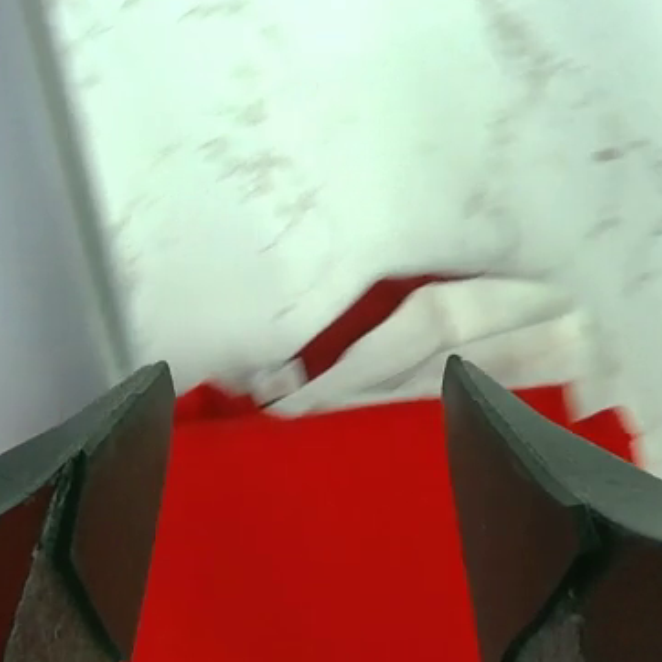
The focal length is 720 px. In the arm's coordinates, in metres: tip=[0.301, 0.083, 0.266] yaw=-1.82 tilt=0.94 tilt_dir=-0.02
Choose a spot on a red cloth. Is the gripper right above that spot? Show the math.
Red cloth: pixel (308, 606)
Going straight down, the gripper lands at: (445, 336)
Gap right in the picture ≈ -0.057 m
Gap up in the picture ≈ -0.123 m
Picture right, in the arm's axes = (cos(yaw), sin(yaw)) = (cos(-1.82), sin(-1.82)) = (-0.247, -0.969)
Picture up, in the arm's axes = (-sin(yaw), cos(yaw)) = (0.969, -0.247)
Move = gap right × picture right + gap up × picture up = -0.057 × (-0.247, -0.969) + (-0.123) × (0.969, -0.247) = (-0.105, 0.086) m
Target = tip + move = (0.301, 0.083) + (-0.105, 0.086) = (0.196, 0.169) m
Distance to move = √((-0.105)² + 0.086²) = 0.136 m
Lined up (within 0.02 m)? 0.136 ≥ 0.02, so no
